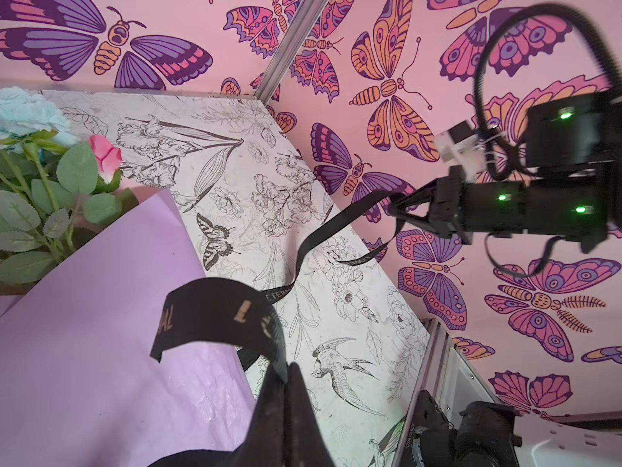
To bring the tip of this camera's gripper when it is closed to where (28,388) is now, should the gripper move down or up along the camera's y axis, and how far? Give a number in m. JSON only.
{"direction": "down", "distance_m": 0.078}

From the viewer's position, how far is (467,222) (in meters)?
0.34

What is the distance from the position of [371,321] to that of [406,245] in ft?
0.75

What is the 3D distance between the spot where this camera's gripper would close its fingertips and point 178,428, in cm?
24.9

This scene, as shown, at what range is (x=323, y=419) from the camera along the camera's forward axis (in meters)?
0.37

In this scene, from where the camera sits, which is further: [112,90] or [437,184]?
[112,90]

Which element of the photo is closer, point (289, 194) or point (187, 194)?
point (187, 194)

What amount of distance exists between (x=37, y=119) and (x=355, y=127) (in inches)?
23.11

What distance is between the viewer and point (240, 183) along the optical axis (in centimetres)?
49.3

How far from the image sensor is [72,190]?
244mm

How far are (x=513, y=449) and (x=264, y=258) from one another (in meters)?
0.39

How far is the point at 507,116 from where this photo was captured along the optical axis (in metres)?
0.51

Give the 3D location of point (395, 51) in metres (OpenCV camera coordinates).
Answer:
(0.174, -0.358, 0.564)

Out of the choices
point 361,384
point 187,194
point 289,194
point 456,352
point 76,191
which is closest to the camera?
point 76,191

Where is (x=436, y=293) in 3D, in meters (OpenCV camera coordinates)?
(0.302, 0.137, 0.684)

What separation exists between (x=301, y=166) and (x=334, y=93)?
0.19 meters

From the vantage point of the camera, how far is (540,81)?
47.7 cm

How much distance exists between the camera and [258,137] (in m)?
0.61

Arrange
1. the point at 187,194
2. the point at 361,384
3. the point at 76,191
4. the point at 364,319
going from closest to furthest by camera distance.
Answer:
the point at 76,191 → the point at 187,194 → the point at 361,384 → the point at 364,319

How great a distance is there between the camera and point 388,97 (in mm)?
599

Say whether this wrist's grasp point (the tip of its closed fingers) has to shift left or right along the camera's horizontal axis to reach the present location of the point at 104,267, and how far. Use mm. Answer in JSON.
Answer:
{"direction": "left", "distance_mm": 196}

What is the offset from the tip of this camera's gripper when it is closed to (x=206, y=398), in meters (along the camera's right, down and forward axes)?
(-0.108, 0.125, 0.194)

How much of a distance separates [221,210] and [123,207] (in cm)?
15.6

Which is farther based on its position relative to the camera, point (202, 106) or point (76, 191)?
point (202, 106)

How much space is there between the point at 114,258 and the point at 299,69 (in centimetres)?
63.1

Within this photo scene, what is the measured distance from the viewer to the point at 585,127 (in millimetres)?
262

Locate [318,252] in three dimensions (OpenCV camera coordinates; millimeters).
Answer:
(11, 36, 542)
